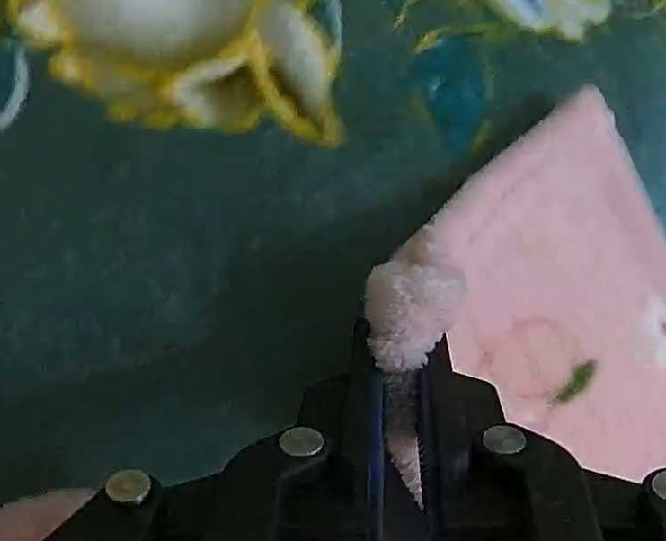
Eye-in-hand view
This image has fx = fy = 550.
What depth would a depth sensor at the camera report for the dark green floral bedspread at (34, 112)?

About 121 mm from the camera.

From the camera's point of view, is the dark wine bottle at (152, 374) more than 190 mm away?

I can't answer that: there isn't a dark wine bottle in the photo.

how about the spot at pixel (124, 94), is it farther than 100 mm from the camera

yep

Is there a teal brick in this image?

nope

